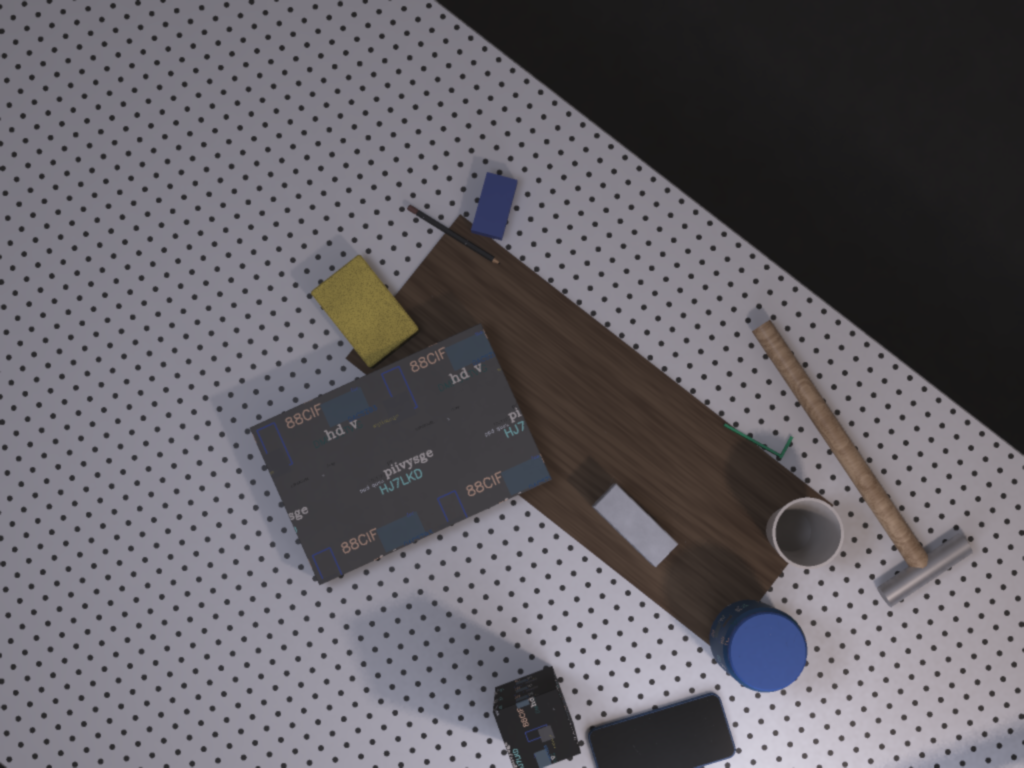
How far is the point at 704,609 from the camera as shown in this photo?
1785 millimetres

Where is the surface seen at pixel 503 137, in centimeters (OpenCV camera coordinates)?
(-1.0, -28.4, 182.4)

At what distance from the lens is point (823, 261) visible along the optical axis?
2.512 meters

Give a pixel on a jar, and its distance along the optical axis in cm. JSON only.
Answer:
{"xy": [758, 645], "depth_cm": 164.3}

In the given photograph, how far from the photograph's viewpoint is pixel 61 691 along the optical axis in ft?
5.849

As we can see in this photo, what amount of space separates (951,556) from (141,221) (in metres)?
0.991

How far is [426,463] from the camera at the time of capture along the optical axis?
1746 millimetres

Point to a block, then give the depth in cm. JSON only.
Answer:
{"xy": [634, 525], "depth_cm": 173.8}

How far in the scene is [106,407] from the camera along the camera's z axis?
1.804 m

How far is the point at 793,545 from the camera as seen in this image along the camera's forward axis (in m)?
1.786

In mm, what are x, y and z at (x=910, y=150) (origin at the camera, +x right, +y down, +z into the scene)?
(635, -372, 2524)

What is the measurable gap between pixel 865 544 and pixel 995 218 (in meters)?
0.926

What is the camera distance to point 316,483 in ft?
5.724

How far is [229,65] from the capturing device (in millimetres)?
1830

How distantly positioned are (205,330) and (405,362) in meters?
0.242

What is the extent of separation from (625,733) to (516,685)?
144 millimetres
